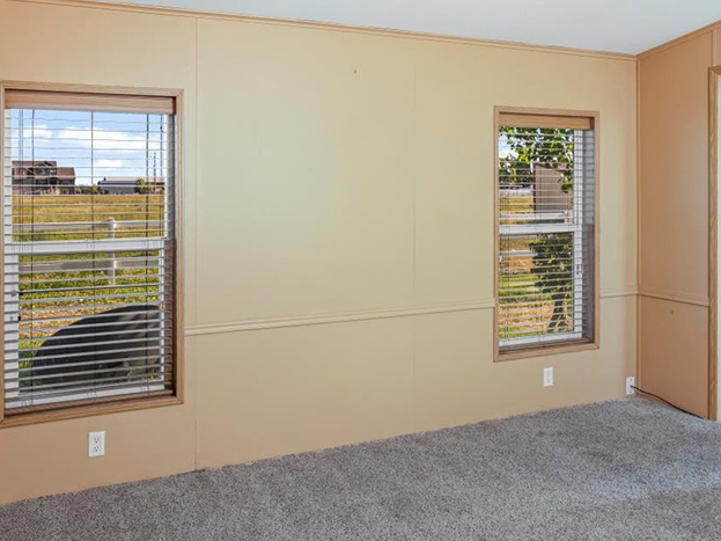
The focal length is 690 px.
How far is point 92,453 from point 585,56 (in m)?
3.80

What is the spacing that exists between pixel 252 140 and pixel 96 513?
1974mm

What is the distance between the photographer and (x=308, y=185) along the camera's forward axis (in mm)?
3876

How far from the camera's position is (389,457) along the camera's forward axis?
376 centimetres

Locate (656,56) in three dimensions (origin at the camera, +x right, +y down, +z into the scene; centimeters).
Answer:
(196, -141, 455)

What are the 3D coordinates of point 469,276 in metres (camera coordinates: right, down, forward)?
(0.68, 0.04, 4.31)

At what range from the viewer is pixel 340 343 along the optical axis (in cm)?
398

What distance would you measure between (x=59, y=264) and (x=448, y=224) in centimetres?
216

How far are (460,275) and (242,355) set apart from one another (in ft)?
4.67

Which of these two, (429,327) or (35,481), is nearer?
(35,481)

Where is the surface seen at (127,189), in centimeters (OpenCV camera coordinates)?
(-117, -41, 358)

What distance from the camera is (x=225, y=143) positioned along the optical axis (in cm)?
368

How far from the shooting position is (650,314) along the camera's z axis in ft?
15.3

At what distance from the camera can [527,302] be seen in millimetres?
4579

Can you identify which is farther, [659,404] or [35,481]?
[659,404]

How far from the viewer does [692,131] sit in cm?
427

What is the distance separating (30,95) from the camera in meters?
3.37

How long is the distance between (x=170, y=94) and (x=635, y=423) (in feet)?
10.7

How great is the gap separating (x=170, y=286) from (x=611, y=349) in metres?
2.95

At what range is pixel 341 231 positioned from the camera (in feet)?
13.0

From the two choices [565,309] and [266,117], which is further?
[565,309]
